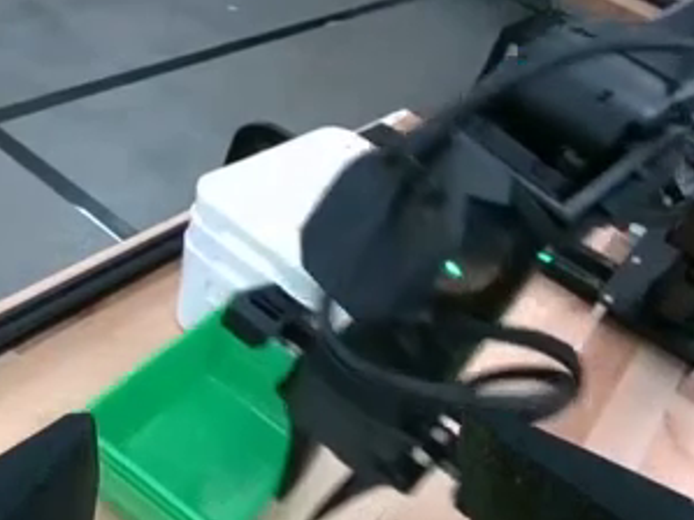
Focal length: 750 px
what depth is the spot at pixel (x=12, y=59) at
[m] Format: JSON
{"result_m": 2.47}
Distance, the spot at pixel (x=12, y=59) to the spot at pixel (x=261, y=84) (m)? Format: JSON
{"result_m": 0.93}
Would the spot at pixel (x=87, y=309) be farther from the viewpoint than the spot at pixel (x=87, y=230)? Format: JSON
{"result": false}
